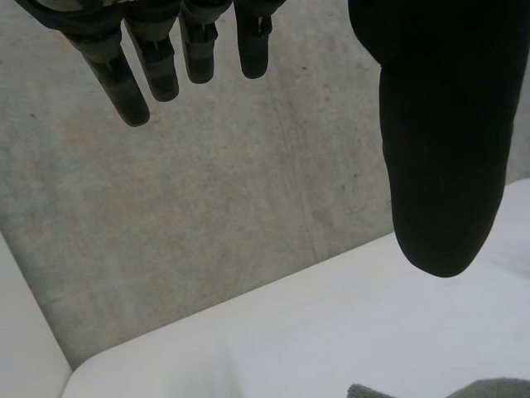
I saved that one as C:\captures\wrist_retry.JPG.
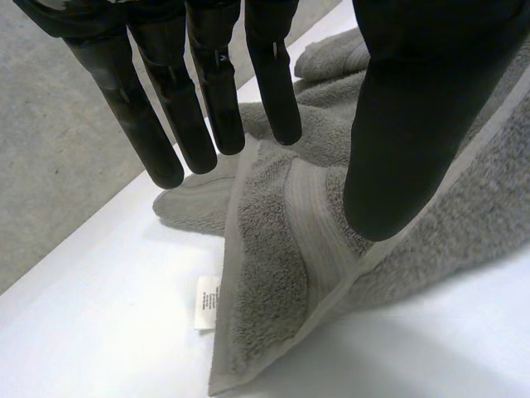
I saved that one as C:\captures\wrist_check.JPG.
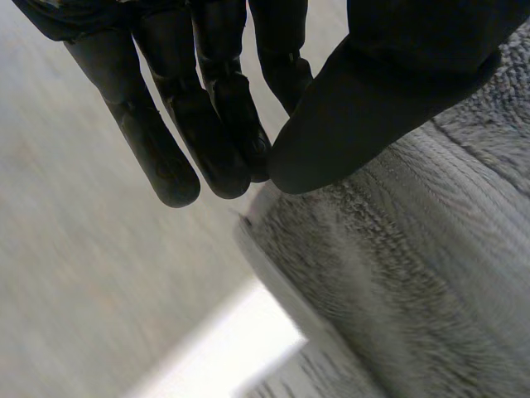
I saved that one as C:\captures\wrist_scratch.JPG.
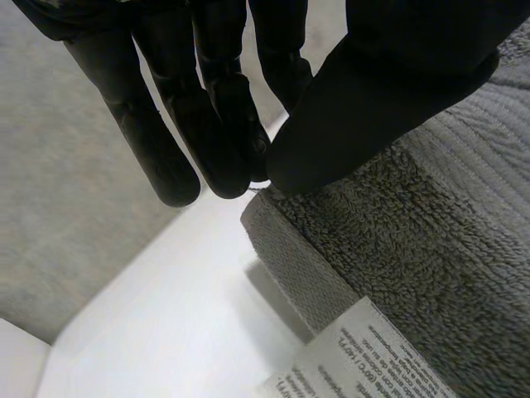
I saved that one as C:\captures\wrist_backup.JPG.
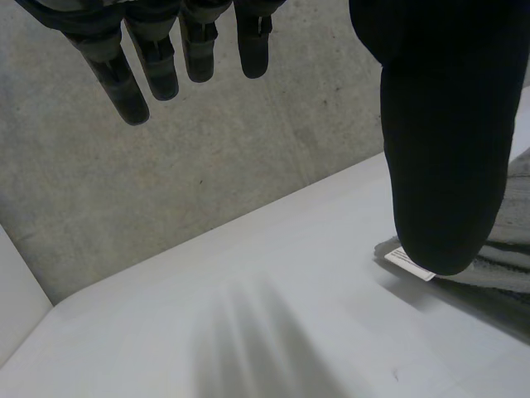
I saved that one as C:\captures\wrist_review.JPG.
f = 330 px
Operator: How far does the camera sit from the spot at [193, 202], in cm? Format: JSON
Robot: {"result_cm": 66.7}
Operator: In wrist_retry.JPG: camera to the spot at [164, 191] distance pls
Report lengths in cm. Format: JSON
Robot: {"result_cm": 64.8}
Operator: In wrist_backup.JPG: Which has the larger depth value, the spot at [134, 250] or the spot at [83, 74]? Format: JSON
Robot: {"result": "spot at [134, 250]"}
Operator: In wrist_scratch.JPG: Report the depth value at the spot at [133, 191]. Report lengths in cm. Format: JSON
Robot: {"result_cm": 54.5}
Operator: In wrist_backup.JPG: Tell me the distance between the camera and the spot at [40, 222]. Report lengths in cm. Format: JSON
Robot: {"result_cm": 54.1}
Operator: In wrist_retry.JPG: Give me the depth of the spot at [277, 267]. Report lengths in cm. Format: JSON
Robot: {"result_cm": 74.1}
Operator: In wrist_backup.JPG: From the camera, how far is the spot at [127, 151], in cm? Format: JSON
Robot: {"result_cm": 57.6}
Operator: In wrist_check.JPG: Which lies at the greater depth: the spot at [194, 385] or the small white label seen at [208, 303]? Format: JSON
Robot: {"result": "small white label seen at [208, 303]"}
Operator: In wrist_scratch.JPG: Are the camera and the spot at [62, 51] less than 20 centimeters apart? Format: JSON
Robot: {"result": false}
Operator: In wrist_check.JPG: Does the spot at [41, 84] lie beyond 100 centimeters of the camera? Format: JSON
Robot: {"result": false}
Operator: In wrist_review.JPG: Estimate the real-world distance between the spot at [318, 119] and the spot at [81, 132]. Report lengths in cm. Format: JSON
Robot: {"result_cm": 46.8}
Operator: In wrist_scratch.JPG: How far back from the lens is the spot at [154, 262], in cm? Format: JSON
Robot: {"result_cm": 55.6}
